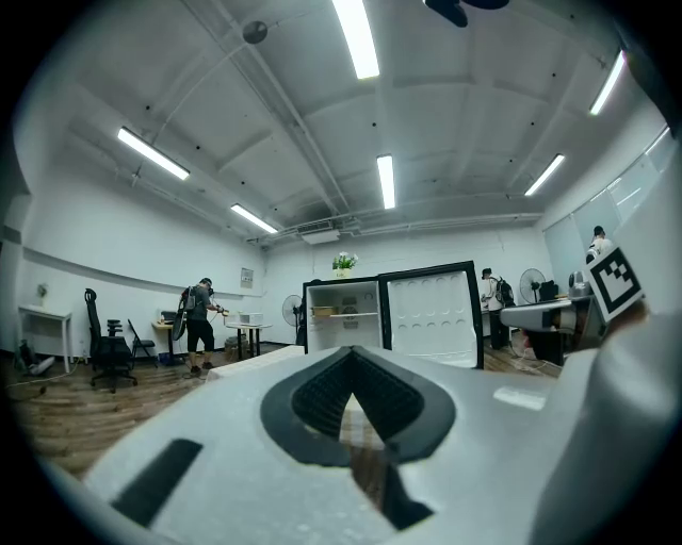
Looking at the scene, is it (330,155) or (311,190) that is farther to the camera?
(311,190)

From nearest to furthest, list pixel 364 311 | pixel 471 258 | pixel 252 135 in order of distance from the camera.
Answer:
1. pixel 364 311
2. pixel 252 135
3. pixel 471 258

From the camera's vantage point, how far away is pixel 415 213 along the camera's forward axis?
3644 millimetres

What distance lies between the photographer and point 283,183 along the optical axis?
2937 mm

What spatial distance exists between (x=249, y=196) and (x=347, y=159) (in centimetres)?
221.3

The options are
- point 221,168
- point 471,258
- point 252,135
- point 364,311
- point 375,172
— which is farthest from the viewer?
point 471,258

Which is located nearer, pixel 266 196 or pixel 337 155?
pixel 337 155

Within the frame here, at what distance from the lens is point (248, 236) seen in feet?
13.706

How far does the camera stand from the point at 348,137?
2.136 metres

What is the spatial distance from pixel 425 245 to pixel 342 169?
8.476 ft

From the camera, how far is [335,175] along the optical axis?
290.3cm

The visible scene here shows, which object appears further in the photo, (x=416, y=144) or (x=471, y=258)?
(x=471, y=258)

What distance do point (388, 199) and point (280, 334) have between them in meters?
4.419

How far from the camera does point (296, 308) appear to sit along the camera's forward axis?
3791 mm

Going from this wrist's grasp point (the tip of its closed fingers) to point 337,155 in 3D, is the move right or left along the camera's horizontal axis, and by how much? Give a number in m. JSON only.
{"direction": "left", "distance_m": 0.128}

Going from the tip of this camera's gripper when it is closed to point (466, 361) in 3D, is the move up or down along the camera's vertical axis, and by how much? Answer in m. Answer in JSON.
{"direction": "down", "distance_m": 0.307}

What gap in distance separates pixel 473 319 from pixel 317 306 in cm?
78.5

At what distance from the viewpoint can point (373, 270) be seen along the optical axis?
3.941m

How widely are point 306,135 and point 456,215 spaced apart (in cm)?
359.6

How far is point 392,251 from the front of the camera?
12.764ft

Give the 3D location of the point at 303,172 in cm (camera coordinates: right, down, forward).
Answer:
(-77.7, -187.0, 272.7)

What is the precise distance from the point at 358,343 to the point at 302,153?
2.726 metres

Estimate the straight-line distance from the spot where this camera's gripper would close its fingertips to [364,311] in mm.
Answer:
873

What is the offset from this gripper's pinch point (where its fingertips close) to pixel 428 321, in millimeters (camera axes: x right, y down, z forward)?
(345, 159, 498)

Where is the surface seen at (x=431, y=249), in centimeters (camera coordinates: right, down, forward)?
(212.1, -52.6, 362.8)

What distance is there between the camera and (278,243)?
487.8 cm

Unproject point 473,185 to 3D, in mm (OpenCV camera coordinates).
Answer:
(3216, -2128, 3071)
